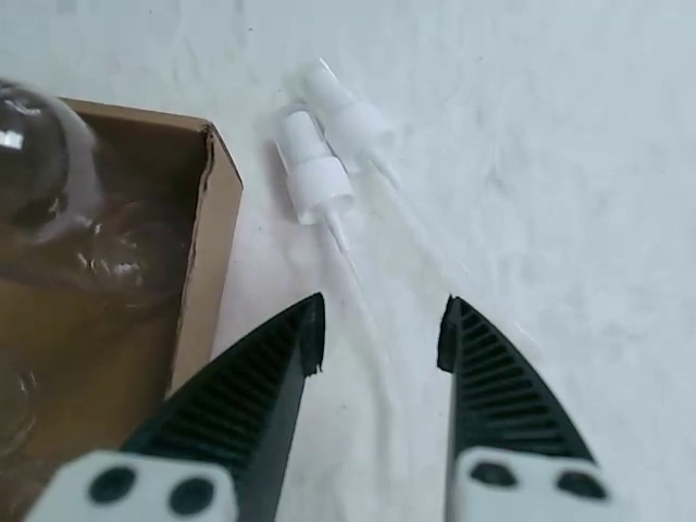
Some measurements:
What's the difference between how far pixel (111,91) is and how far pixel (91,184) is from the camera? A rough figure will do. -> 8 cm
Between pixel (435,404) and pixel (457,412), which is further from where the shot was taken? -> Pixel (435,404)
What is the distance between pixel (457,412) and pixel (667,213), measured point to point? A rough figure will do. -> 16 cm
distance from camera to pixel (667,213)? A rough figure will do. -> 21 cm
